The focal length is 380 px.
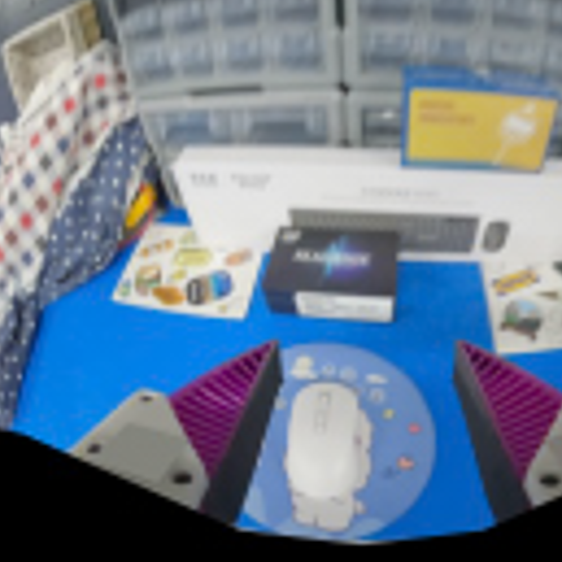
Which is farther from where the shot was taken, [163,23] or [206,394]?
[163,23]

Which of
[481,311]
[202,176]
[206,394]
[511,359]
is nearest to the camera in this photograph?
[206,394]

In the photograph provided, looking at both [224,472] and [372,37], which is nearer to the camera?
[224,472]

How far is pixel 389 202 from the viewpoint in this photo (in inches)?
15.48

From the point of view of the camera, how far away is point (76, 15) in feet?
1.474

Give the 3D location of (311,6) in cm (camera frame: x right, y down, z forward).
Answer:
(1.8, -26.3, 30.1)

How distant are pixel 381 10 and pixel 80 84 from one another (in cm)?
41.8

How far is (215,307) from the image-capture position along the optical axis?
47.0cm

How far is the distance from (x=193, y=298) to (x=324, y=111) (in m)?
0.280

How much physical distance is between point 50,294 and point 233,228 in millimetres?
321

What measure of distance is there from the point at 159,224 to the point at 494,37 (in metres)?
0.530

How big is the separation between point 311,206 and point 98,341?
0.335m

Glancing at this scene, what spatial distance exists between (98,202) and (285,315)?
0.300m

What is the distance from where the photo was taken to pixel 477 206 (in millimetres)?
365

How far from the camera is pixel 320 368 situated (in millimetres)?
395

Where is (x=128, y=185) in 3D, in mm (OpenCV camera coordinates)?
(-225, -124, 507)

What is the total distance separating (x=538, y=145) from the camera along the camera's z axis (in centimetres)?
28.8

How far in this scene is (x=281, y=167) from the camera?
1.300 feet

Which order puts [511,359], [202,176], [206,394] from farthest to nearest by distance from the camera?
[202,176] > [511,359] > [206,394]

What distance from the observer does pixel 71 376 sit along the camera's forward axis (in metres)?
0.436

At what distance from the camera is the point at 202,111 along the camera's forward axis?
17.12 inches

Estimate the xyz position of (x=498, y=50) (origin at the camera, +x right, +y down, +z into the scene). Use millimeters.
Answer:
(209, -222, 278)

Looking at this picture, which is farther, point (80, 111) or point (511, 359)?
point (80, 111)
